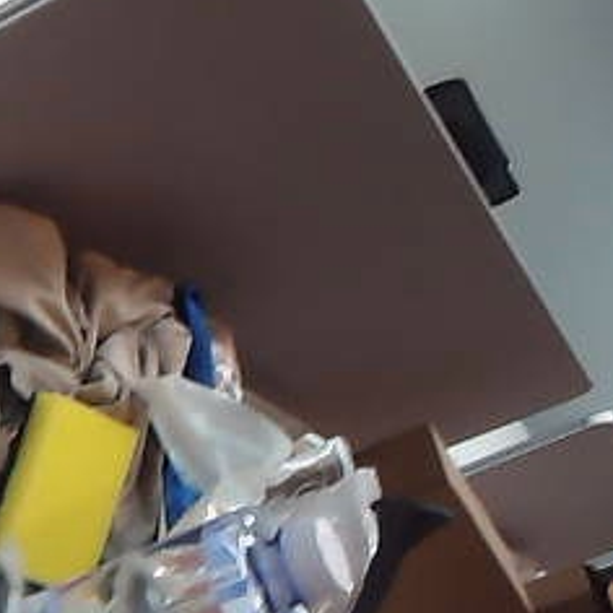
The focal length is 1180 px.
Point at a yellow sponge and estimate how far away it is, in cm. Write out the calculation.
Pixel: (76, 455)
Opposite edges: (34, 577), (90, 409)
Span in the image = √((90 − 34)² + (577 − 409)²) = 177 px
Physical span ≈ 9.9 cm
Depth = focal length × physical span / span in the image = 1180 × 9.9 / 177 = 66.0 cm
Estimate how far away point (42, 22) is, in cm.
67.5
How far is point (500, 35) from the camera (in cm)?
535.9
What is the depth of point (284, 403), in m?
1.27
